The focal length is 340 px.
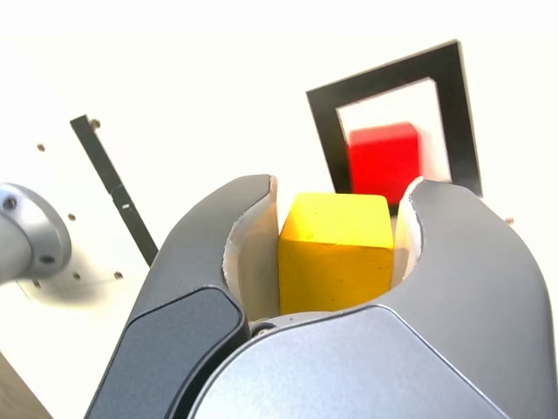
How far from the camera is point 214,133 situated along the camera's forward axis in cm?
25.6

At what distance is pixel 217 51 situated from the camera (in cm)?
23.3

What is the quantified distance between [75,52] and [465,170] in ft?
0.970

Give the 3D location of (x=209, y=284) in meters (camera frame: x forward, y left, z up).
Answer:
(0.075, 0.015, -0.016)

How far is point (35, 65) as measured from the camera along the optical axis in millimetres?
264

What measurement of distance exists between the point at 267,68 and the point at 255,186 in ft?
0.501

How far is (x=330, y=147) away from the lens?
0.244 metres

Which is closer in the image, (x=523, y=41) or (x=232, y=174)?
(x=523, y=41)

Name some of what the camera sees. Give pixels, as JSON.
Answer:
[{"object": "yellow cube", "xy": [336, 253]}]

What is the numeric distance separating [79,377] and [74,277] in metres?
0.163

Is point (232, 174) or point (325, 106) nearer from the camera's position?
point (325, 106)

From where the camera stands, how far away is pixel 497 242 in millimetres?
75

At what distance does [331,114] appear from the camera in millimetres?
234

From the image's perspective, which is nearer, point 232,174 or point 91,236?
point 232,174

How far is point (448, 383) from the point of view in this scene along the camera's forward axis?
5.0 cm

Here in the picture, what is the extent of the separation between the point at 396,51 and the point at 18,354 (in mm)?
541

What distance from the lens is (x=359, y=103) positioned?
8.95 inches

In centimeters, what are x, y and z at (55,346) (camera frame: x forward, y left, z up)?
(40.8, 26.8, -16.6)
